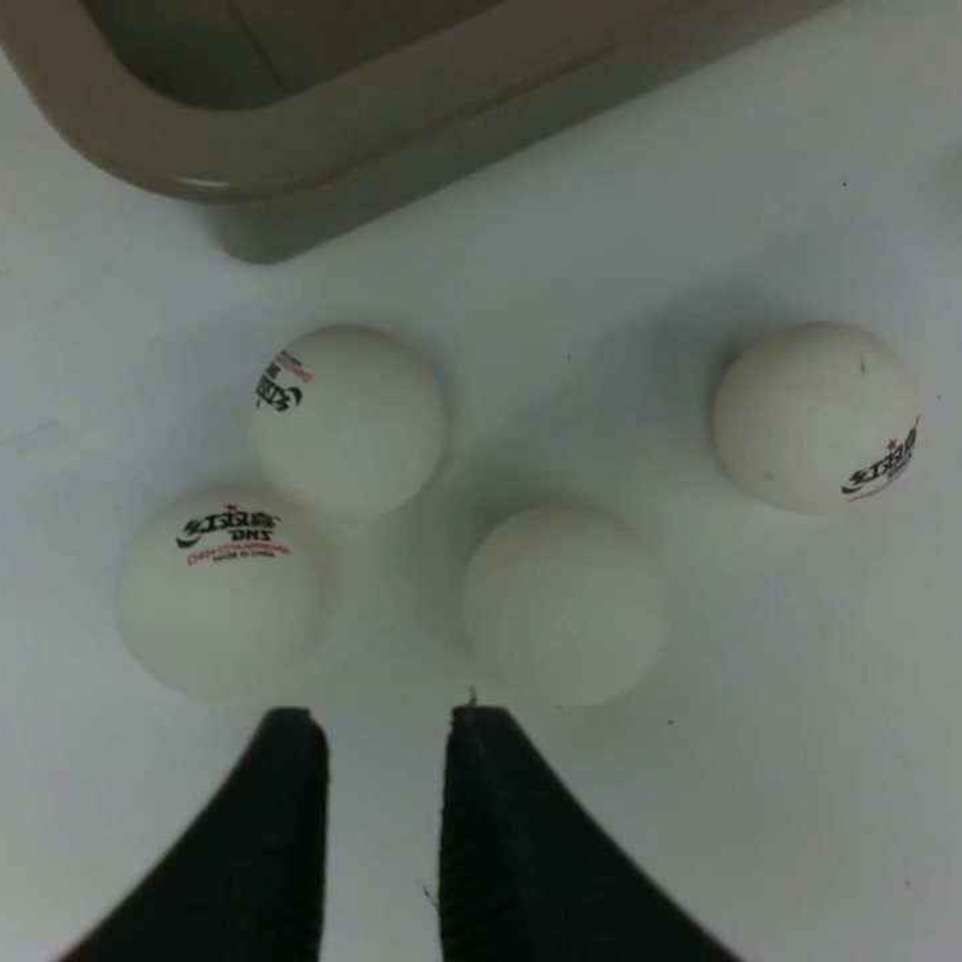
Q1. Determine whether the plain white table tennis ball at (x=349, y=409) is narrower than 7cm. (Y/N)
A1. Y.

